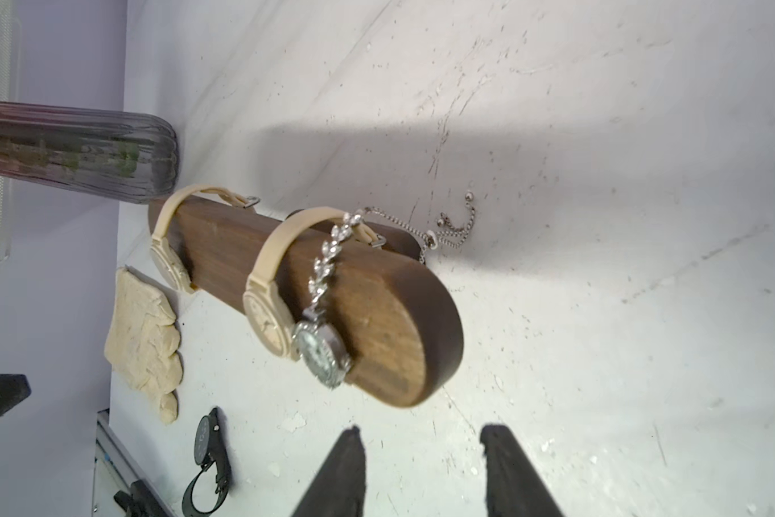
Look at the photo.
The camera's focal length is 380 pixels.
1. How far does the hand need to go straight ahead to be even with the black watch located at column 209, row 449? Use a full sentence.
Measured along the approach axis, the fingertips are short of the black watch located at column 209, row 449 by 170 millimeters.
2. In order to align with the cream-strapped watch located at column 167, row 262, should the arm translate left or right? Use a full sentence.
To center on the cream-strapped watch located at column 167, row 262, the arm must translate left.
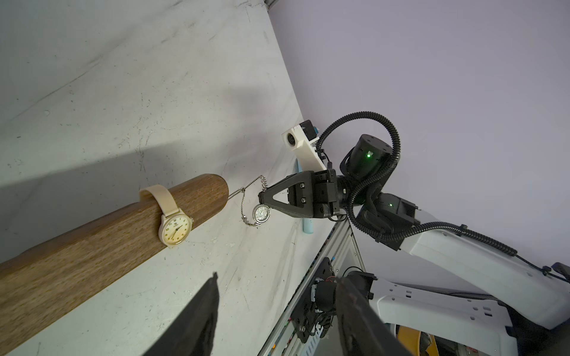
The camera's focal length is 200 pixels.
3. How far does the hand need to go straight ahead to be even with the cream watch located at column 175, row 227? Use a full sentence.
Measured along the approach axis, the fingertips are short of the cream watch located at column 175, row 227 by 98 millimeters.
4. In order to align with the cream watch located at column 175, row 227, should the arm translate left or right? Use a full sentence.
To center on the cream watch located at column 175, row 227, the arm must translate left.
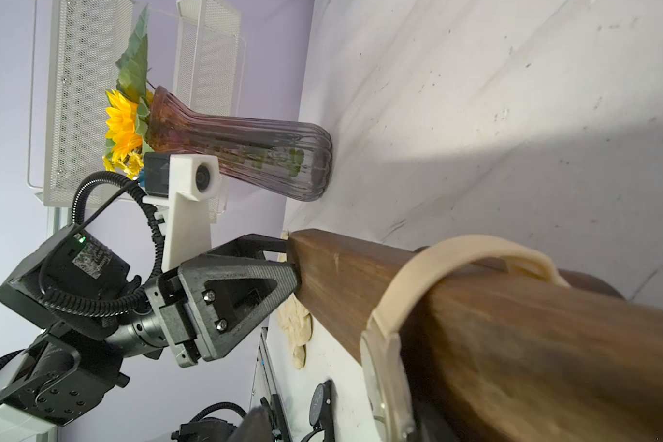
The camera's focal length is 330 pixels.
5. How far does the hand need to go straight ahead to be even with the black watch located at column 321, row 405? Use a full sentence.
Measured along the approach axis, the fingertips are short of the black watch located at column 321, row 405 by 170 millimeters.
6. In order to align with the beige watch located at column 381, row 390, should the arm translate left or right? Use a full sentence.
To center on the beige watch located at column 381, row 390, the arm must translate right.
